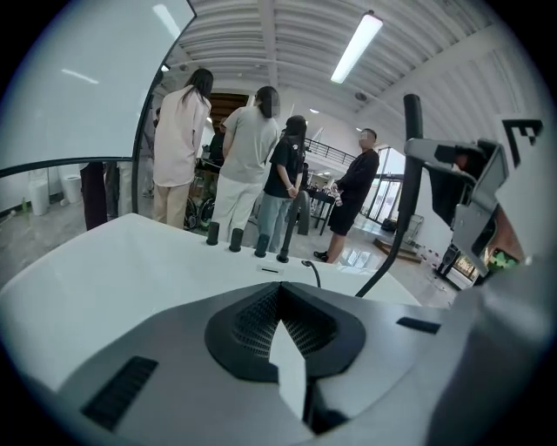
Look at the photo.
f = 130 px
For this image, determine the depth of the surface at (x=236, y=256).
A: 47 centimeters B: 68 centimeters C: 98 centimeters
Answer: A
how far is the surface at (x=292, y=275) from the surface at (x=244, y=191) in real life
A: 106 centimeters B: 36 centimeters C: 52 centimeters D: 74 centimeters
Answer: D
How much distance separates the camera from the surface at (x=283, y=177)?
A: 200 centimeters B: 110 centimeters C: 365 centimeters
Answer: B
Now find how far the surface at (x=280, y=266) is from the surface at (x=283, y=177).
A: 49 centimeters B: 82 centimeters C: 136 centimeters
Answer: B
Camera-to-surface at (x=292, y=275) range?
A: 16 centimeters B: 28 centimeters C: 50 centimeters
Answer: C
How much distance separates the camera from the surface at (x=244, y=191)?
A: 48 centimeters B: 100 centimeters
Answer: B
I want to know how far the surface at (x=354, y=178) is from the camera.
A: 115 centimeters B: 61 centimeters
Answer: A
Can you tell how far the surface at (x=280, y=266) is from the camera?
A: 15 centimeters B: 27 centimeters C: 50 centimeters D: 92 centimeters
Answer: C
